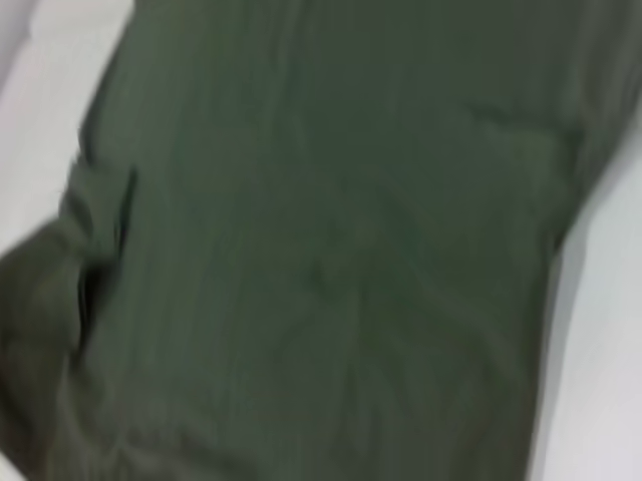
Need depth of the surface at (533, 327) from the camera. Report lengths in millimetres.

285 millimetres.

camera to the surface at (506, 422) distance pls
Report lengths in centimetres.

28.0 centimetres.

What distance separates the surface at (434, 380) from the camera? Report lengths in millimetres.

306 millimetres.

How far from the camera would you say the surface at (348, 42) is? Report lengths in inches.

16.7 inches.

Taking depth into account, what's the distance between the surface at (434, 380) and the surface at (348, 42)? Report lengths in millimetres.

244 millimetres.

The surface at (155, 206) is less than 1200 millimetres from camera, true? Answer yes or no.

Yes.

